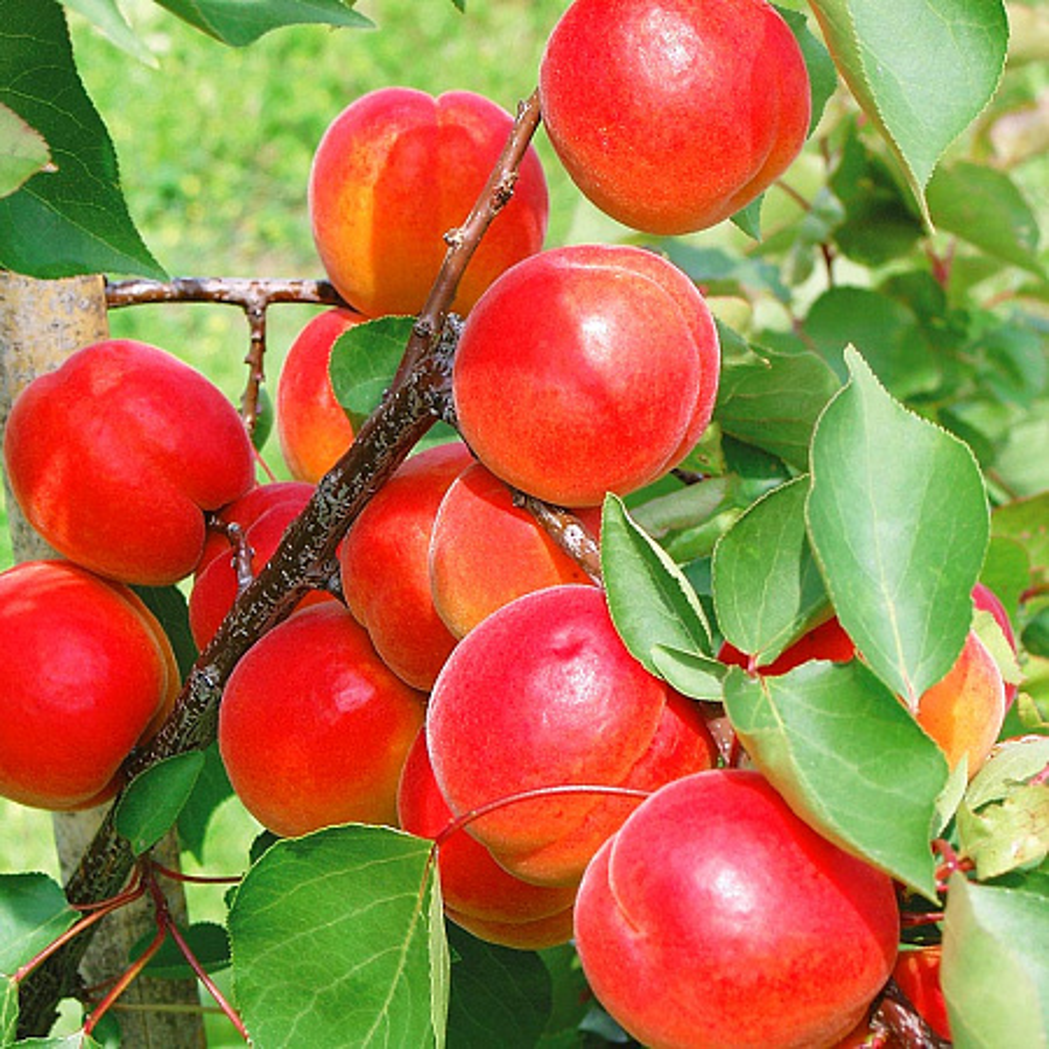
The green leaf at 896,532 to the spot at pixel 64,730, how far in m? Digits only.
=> 0.200
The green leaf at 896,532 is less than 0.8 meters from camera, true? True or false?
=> true
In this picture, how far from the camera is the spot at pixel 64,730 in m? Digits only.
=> 0.491
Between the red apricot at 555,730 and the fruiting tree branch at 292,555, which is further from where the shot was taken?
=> fruiting tree branch
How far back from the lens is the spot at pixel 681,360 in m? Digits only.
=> 0.425
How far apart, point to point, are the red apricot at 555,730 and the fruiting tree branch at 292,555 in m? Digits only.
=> 0.092
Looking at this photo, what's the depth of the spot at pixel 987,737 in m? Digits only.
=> 0.401
